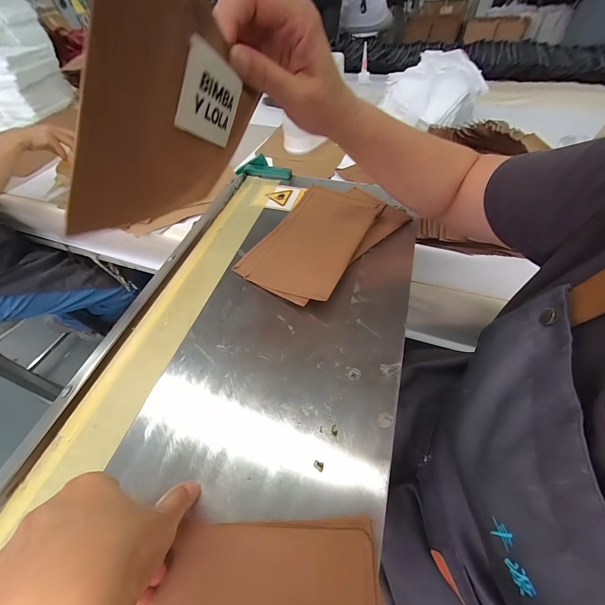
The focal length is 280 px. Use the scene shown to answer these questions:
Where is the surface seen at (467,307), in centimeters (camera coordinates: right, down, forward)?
(27.7, 0.8, 47.4)

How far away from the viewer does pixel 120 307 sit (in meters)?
1.074

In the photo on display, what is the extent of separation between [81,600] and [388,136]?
358 millimetres

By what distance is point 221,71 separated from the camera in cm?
15.5

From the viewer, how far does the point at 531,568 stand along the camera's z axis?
0.550 ft

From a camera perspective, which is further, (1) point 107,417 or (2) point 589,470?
(1) point 107,417

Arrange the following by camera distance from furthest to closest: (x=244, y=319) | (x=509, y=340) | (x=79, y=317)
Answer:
(x=79, y=317)
(x=244, y=319)
(x=509, y=340)

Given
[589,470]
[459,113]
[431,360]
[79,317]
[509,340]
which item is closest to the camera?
[589,470]

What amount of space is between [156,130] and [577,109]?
132.3cm

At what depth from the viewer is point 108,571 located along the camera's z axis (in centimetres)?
11.3

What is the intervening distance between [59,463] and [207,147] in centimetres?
27.9

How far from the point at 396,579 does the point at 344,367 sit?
0.291 metres

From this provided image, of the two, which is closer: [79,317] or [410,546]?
[410,546]

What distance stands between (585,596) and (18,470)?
385mm

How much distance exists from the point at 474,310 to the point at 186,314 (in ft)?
1.468

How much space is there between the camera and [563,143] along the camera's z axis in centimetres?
58.7

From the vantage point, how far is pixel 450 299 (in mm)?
476

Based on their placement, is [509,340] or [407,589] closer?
[509,340]

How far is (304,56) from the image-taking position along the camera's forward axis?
193 millimetres

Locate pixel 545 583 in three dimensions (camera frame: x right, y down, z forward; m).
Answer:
(0.138, 0.160, 0.160)

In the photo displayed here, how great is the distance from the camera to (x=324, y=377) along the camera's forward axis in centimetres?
26.8

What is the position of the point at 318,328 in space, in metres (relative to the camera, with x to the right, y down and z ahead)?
(0.017, 0.028, 0.299)

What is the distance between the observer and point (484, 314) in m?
0.467
